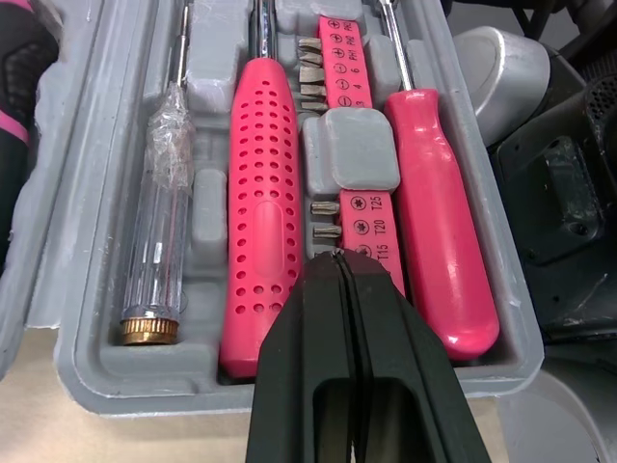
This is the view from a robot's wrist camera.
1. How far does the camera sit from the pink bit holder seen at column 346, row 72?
12.5 centimetres
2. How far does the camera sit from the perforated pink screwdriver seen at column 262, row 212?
10.1 centimetres
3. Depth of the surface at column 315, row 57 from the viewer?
13.3 centimetres
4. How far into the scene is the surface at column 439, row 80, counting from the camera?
12.9 centimetres
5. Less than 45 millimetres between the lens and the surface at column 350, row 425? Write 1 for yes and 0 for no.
0
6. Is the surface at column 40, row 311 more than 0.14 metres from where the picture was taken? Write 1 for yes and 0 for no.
0
